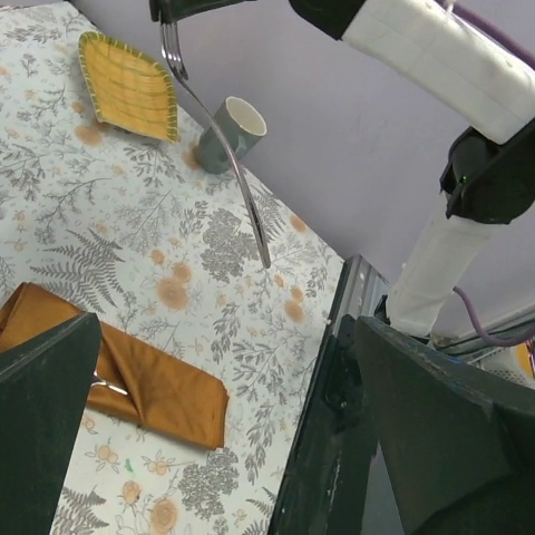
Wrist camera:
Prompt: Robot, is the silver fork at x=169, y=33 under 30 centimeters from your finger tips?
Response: Yes

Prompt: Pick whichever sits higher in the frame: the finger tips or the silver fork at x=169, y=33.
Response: The silver fork at x=169, y=33

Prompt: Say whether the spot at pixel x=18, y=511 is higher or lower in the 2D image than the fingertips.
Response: Lower

